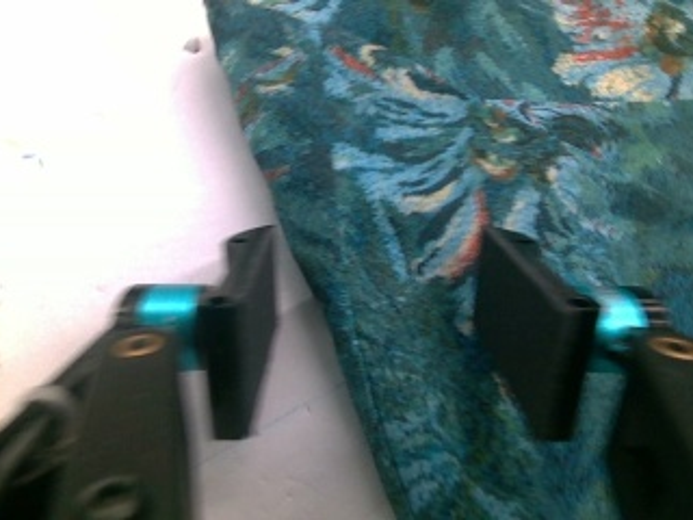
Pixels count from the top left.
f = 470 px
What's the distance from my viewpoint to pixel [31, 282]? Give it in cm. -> 10.8
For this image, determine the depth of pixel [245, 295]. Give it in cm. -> 7.3
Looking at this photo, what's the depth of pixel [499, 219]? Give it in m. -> 0.118
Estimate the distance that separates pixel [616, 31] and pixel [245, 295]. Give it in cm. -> 15.8
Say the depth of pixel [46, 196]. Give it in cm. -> 11.9
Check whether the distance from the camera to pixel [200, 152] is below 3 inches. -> No.
